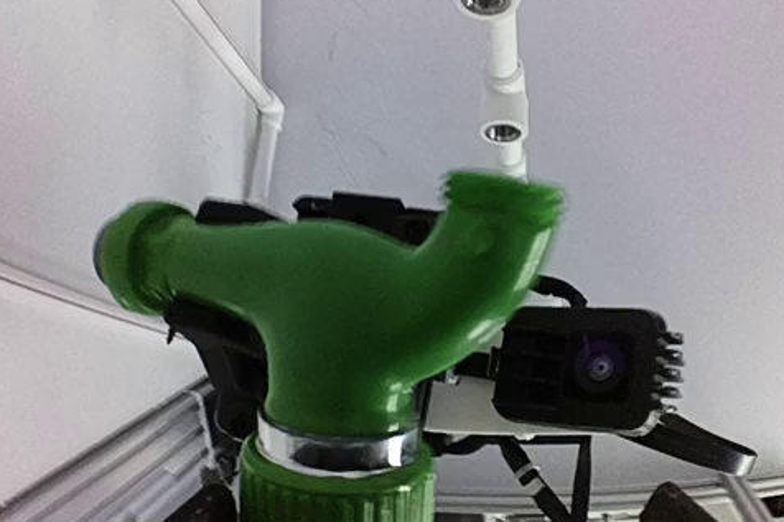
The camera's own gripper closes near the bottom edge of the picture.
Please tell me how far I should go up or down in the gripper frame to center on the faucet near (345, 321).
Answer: 1.5 inches up
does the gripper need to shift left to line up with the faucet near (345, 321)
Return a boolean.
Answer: true
